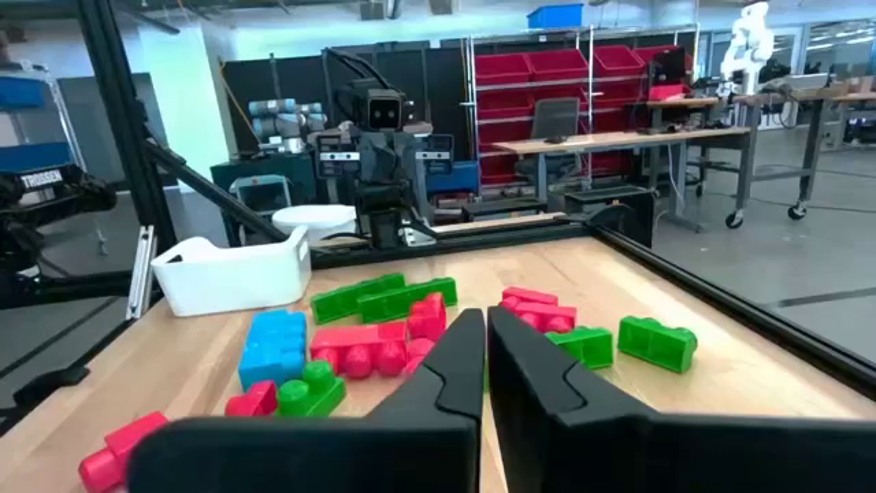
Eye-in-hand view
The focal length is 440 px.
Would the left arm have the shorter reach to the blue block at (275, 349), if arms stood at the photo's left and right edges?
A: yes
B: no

A: yes

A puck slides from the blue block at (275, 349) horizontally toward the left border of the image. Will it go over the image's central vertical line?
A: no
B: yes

A: no

